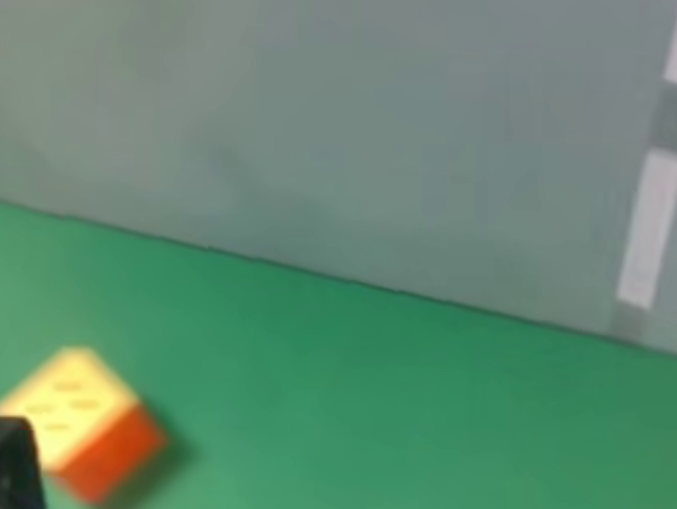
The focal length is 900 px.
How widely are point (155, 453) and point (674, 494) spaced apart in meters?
0.293

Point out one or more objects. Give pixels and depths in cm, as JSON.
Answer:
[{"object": "puzzle cube", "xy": [76, 430], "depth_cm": 48.3}]

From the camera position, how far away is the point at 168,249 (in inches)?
24.49

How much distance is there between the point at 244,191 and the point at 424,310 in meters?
0.147

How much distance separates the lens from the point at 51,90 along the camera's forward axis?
52.7cm

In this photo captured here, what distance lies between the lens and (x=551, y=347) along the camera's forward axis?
57.1 cm

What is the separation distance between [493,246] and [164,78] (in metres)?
0.207

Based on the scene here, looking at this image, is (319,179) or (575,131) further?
(319,179)

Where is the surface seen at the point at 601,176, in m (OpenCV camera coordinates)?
(0.130, -0.039, 0.444)

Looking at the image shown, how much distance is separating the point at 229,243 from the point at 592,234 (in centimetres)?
23.6

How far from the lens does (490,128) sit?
1.440 feet

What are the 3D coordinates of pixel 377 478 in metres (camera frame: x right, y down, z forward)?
(0.023, 0.132, 0.540)

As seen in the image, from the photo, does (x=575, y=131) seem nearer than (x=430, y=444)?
Yes

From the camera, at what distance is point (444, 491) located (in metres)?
0.529

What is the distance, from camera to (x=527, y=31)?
382mm

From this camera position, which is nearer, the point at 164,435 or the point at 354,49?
the point at 354,49

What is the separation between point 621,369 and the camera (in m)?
0.554

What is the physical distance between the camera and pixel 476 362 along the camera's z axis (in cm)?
57.3
